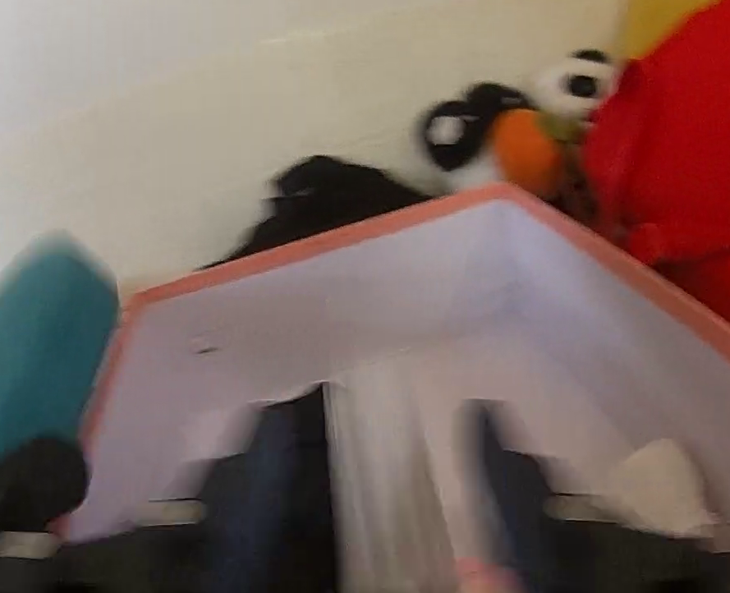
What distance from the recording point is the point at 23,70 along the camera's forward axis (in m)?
0.567

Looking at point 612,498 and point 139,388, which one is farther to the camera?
point 139,388

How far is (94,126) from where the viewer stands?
0.624 m

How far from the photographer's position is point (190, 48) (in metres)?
0.599

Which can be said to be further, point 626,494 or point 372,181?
point 372,181

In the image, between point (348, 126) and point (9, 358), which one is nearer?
point (9, 358)

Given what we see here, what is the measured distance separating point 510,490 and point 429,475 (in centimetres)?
23.4

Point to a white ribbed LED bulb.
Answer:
(386, 469)

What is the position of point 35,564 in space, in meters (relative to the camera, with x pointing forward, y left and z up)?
(0.060, 0.053, -0.043)

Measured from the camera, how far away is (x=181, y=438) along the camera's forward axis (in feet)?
1.195

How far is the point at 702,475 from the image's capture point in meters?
0.205

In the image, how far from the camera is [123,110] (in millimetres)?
622

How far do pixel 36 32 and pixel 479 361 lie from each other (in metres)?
0.736

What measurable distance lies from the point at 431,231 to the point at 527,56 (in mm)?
440

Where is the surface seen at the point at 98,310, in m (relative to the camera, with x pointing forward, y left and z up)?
(0.153, 0.089, -0.005)

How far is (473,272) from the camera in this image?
0.414 meters

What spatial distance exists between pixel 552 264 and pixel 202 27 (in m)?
0.551

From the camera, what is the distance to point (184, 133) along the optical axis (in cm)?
64.9
